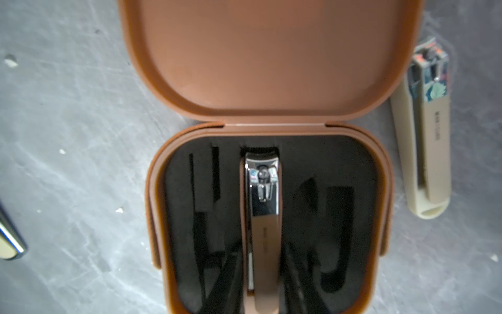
Which has fewer pixel columns between it and the image's left edge: the silver clipper at pixel (262, 190) or the beige clipper at pixel (426, 136)?
(a) the beige clipper (b) the silver clipper
b

Is it false or true that the beige clipper at pixel (426, 136) lies on the side of the silver clipper at pixel (262, 190) opposite the left?
(a) true (b) false
a

If y grows downward from the top of the photo, does the beige clipper at pixel (426, 136) have a smaller y than the silver clipper at pixel (262, 190)?
(a) yes (b) no
a

